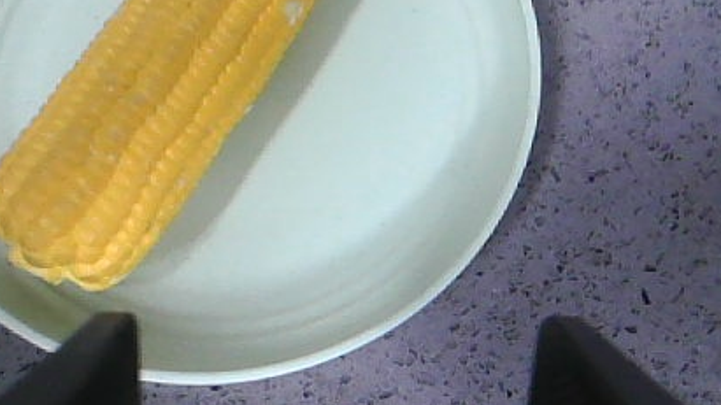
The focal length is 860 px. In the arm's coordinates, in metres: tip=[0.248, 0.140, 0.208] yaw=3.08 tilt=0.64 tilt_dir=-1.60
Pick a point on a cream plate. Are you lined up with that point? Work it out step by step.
Cream plate: pixel (367, 176)
Going straight down, the gripper lands at: (341, 386)
Gap right in the picture ≈ 0.007 m
Gap up in the picture ≈ 0.065 m
Picture right, in the arm's axes = (cos(yaw), sin(yaw)) = (cos(3.08), sin(3.08)) = (-0.998, 0.062)
Picture up, in the arm's axes = (-sin(yaw), cos(yaw)) = (-0.062, -0.998)
Move = gap right × picture right + gap up × picture up = 0.007 × (-0.998, 0.062) + 0.065 × (-0.062, -0.998) = (-0.011, -0.064) m
Goal = tip + move = (0.248, 0.140) + (-0.011, -0.064) = (0.237, 0.076) m
Length of the move = √((-0.011)² + (-0.064)²) = 0.065 m
Lined up (within 0.02 m)? 0.065 ≥ 0.02, so no
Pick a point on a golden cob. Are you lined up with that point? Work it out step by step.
Golden cob: pixel (118, 149)
Going straight down, the gripper lands at: (341, 386)
Gap right in the picture ≈ -0.060 m
Gap up in the picture ≈ 0.059 m
Picture right, in the arm's axes = (cos(yaw), sin(yaw)) = (cos(3.08), sin(3.08)) = (-0.998, 0.062)
Picture up, in the arm's axes = (-sin(yaw), cos(yaw)) = (-0.062, -0.998)
Move = gap right × picture right + gap up × picture up = -0.060 × (-0.998, 0.062) + 0.059 × (-0.062, -0.998) = (0.056, -0.063) m
Goal = tip + move = (0.248, 0.140) + (0.056, -0.063) = (0.304, 0.077) m
Length of the move = √(0.056² + (-0.063)²) = 0.084 m
Lined up (within 0.02 m)? 0.084 ≥ 0.02, so no
